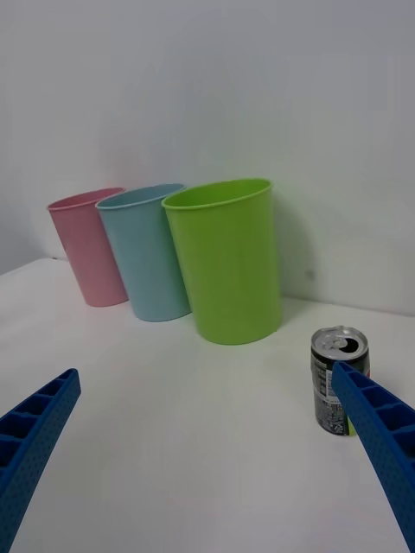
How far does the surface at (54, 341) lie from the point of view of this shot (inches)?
Roughly 25.1 in
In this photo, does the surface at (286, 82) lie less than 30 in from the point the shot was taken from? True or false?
True
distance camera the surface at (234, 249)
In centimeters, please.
Roughly 46.0 cm
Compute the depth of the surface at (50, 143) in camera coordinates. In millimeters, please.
Roughly 848 mm
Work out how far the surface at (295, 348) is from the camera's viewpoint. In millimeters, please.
Roughly 495 mm
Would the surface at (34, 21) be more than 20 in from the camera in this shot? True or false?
True
